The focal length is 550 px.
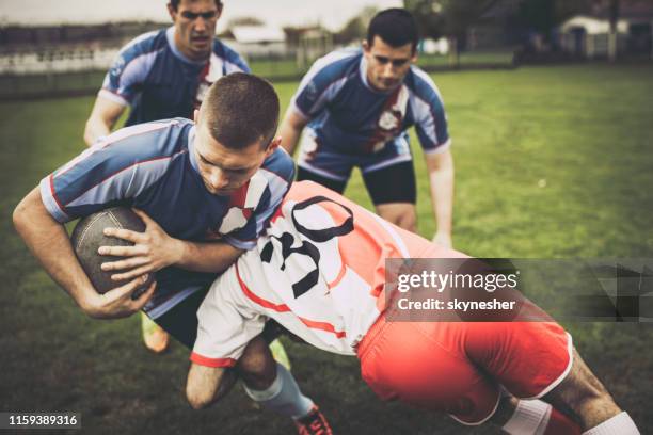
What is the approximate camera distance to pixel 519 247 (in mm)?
5281

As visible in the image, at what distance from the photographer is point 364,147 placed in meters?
4.43

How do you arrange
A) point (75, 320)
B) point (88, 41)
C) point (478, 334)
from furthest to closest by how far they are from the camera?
point (88, 41), point (75, 320), point (478, 334)

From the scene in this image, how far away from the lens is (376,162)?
4.51 m

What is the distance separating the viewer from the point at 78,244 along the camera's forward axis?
2404 millimetres

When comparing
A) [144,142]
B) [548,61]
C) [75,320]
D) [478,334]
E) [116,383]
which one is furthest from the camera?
[548,61]

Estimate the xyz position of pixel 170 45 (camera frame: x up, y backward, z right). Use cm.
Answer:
(131, -420, -119)

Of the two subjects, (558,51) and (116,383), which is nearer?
(116,383)

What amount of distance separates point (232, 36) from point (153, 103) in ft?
225

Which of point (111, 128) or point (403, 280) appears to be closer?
point (403, 280)

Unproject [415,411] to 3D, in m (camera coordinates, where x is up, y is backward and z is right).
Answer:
(-1.12, -3.20, 0.52)

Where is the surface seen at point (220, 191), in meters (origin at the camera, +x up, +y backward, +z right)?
(0.11, -2.36, -0.45)

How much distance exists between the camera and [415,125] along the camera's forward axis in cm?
417

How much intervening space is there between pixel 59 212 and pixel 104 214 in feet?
0.57

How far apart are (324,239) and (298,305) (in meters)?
0.30

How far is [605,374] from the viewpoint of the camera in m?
3.36

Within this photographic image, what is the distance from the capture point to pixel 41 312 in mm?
4441

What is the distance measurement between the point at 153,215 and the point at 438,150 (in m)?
2.29

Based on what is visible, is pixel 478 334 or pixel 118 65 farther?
pixel 118 65

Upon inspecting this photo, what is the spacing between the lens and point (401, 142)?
4.55m

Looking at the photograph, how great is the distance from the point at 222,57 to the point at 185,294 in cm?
219

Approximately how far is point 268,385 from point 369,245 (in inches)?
40.6

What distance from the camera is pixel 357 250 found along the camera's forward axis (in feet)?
7.30
